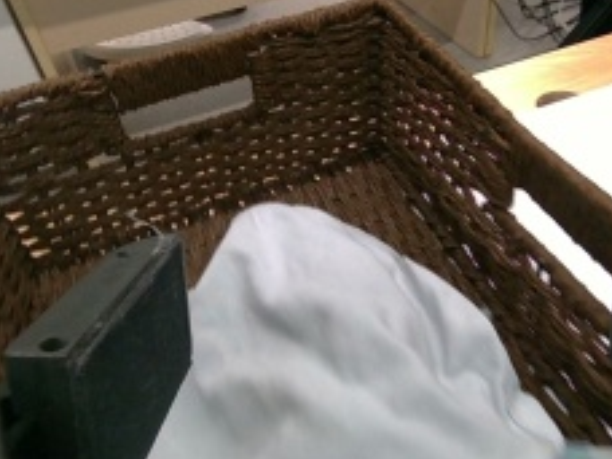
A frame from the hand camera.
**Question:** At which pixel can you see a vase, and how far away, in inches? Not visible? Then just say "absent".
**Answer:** absent

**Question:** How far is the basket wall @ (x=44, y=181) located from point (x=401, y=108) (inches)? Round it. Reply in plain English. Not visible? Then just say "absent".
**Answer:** Around 9 in, point to point.

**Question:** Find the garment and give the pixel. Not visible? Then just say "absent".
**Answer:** (x=336, y=382)

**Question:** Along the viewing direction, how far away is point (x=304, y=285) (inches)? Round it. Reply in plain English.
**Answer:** Its depth is about 9 in.

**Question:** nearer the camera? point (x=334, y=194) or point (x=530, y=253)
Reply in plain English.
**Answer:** Point (x=530, y=253) is closest.

